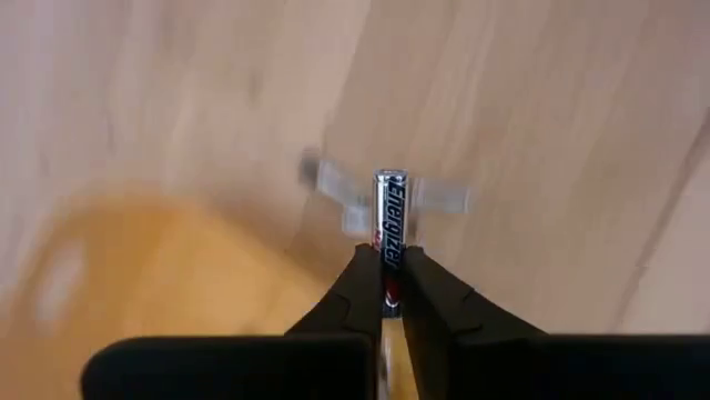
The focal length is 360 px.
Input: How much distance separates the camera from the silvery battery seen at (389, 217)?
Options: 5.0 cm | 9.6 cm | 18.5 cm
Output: 9.6 cm
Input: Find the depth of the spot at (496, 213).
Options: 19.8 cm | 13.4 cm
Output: 19.8 cm
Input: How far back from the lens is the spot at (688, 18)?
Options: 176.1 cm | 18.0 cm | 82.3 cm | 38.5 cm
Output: 18.0 cm
